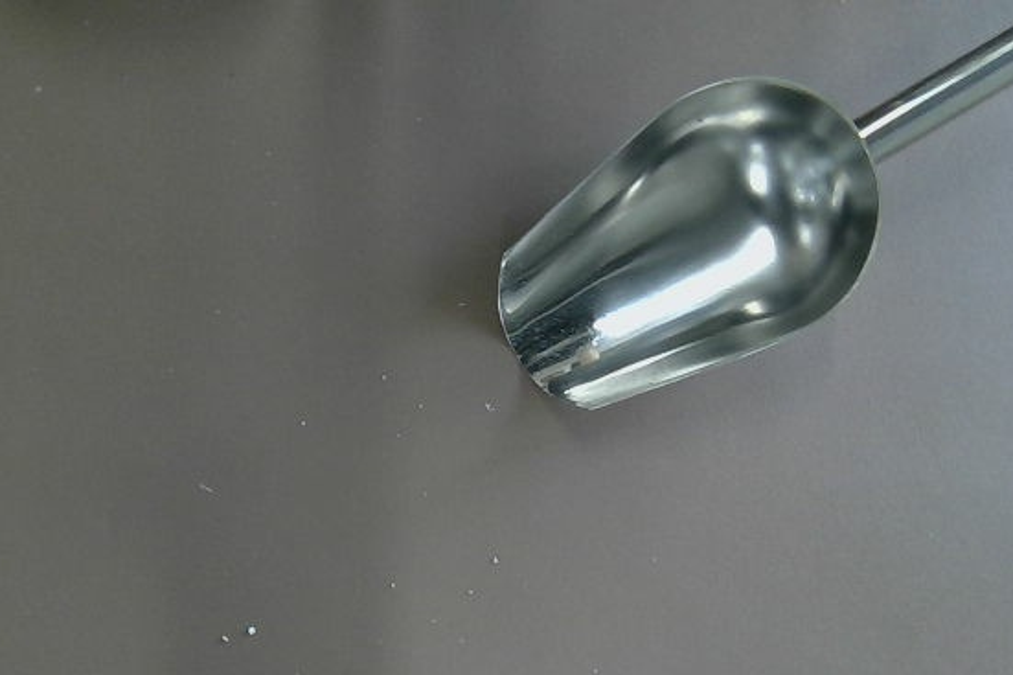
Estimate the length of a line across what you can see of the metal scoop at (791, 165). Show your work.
Actual size ≈ 8.4 cm
Edges: (721, 81), (867, 256)
Size in pixels = sqrt((867 - 721)^2 + (256 - 81)^2) = 228 px
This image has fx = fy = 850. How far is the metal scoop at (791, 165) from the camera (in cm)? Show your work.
Distance from the camera = focal length * actual size / size in pixels = 850 * 8.4 / 228 = 31.3 cm
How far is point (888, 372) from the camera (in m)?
0.35
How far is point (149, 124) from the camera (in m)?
0.34
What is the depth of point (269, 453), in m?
0.34
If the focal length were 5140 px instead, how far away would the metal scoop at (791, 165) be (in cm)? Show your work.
Distance from the camera = focal length * actual size / size in pixels = 5140 * 8.4 / 228 = 189.4 cm
